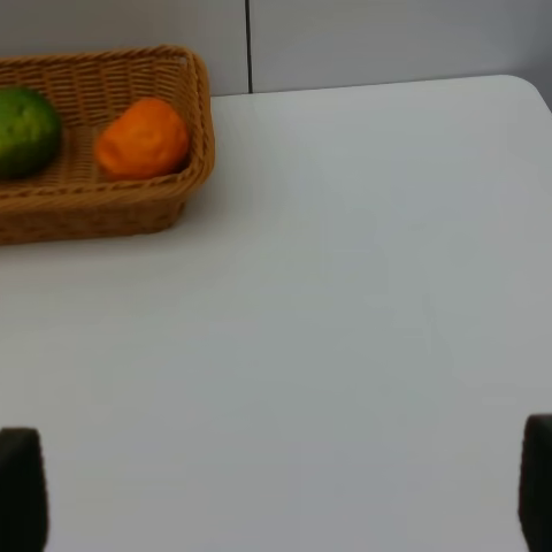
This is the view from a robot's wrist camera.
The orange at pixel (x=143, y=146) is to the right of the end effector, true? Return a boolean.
False
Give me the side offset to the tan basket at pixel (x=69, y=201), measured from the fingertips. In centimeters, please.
Left by 13.4 cm
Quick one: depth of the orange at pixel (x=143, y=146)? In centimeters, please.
51.4 cm
